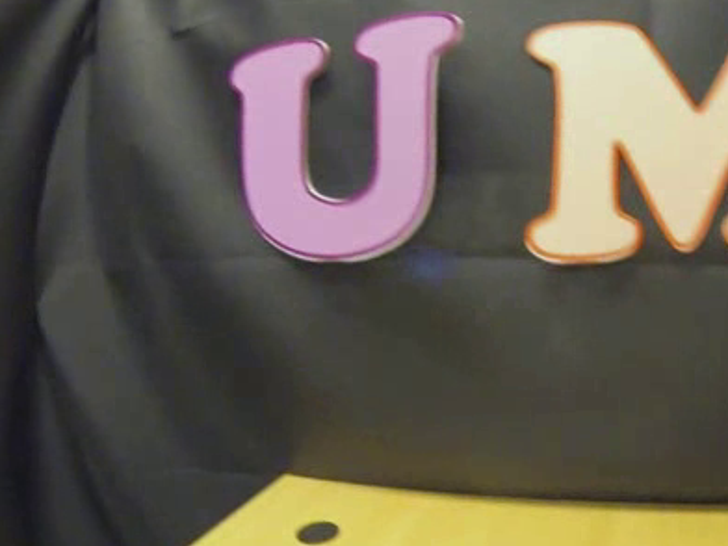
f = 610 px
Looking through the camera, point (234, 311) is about 79.7 cm away.
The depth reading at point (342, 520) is 68.7 cm.
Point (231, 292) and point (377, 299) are 22.0 cm apart.
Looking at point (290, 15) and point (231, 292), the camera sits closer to point (290, 15).
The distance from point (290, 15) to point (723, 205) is 57.3 cm.
